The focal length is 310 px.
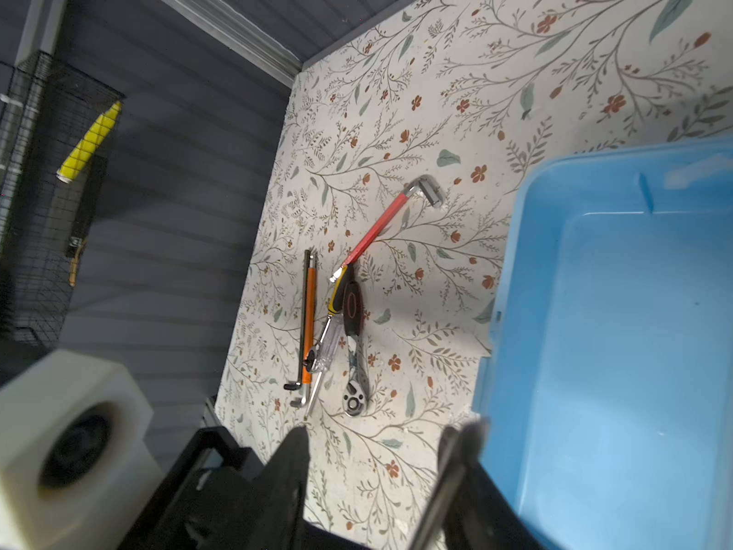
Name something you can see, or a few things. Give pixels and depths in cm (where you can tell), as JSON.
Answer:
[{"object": "ratchet wrench", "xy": [354, 352], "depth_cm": 38.2}, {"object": "shaft", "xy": [445, 486]}, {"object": "clear-handled screwdriver", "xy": [325, 343]}, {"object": "red hex key", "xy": [378, 223], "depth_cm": 37.8}]

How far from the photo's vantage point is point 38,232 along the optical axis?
494 mm

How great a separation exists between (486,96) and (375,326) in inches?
10.09

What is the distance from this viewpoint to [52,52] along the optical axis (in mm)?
469

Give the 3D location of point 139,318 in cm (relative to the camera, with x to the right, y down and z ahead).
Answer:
(-44.1, 7.9, 61.3)

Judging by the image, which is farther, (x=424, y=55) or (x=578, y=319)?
(x=424, y=55)

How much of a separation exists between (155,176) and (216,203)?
4.40 inches

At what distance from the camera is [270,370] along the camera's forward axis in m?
0.53

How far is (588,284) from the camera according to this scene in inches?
8.37

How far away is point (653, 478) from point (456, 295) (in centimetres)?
16.7

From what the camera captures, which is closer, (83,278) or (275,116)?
(83,278)

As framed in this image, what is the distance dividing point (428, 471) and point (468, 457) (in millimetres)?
242

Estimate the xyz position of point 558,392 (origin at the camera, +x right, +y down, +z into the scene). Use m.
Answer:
(0.136, 0.078, 0.216)

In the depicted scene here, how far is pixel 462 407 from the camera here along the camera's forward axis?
10.62 inches

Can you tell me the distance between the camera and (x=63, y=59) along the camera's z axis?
489 millimetres

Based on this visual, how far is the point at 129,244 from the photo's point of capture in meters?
0.58

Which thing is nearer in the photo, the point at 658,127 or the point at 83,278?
the point at 658,127

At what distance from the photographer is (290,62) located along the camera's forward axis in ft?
2.25
